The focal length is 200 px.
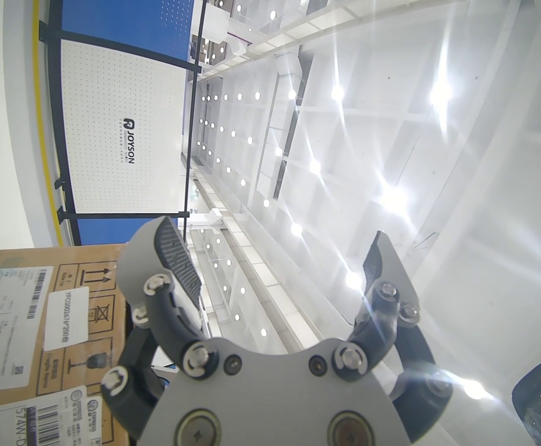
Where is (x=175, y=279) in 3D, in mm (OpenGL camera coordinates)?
(-42, -24, -83)

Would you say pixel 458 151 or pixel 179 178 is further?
pixel 458 151

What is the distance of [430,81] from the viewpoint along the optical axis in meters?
2.899

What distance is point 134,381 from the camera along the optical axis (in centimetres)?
6.3

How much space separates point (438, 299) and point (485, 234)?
118.9cm

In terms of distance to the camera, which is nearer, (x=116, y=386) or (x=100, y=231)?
(x=116, y=386)

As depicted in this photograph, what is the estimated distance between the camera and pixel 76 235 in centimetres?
198.2

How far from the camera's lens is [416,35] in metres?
2.909

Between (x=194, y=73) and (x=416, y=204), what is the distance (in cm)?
360.8

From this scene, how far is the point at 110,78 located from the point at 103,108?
0.818 ft

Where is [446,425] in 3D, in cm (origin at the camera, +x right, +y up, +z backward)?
(279.3, -335.0, -285.0)

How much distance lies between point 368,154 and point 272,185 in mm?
3429

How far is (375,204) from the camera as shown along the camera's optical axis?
3.873 m

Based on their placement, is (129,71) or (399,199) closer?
(129,71)

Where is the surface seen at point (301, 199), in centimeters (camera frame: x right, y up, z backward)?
(71.2, 65.2, -552.0)

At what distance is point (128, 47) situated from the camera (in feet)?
4.920

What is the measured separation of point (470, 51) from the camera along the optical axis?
2418mm

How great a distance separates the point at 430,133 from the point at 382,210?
1453 millimetres

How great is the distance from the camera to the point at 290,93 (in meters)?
5.612

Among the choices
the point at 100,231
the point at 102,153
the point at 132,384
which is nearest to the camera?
the point at 132,384

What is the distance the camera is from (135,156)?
1.904 m

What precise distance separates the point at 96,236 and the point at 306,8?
18.090ft

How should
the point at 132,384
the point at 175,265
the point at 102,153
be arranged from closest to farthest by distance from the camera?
the point at 132,384
the point at 175,265
the point at 102,153
